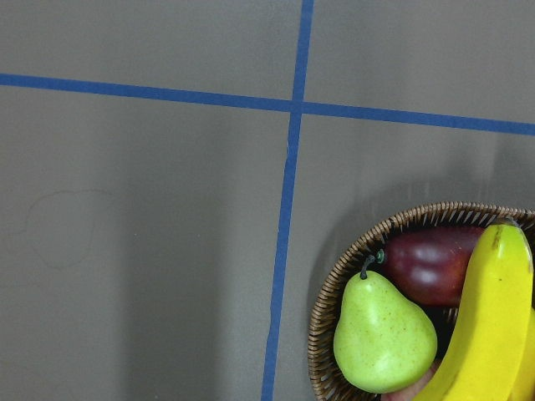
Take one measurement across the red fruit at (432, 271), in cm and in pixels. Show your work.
Physical size: about 5.8 cm
Endpoints: (432, 227), (432, 305)
Size in pixels = 305 - 227 = 78 px
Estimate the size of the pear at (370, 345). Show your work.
Physical size: about 7.3 cm
Endpoints: (344, 376), (409, 301)
Size in pixels = sqrt((409 - 344)^2 + (376 - 301)^2) = 99 px
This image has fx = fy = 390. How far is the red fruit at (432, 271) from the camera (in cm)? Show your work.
Distance from the camera = focal length * physical size / size in pixels = 390 * 5.8 / 78 = 29.0 cm
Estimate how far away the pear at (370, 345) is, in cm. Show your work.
Distance from the camera = focal length * physical size / size in pixels = 390 * 7.3 / 99 = 28.8 cm
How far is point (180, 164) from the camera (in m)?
0.34
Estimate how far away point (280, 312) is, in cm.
34.6
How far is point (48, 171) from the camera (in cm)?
34.3
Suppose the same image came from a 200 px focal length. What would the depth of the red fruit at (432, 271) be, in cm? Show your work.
Distance from the camera = focal length * physical size / size in pixels = 200 * 5.8 / 78 = 14.9 cm
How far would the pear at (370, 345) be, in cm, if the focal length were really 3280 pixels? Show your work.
Distance from the camera = focal length * physical size / size in pixels = 3280 * 7.3 / 99 = 241.9 cm
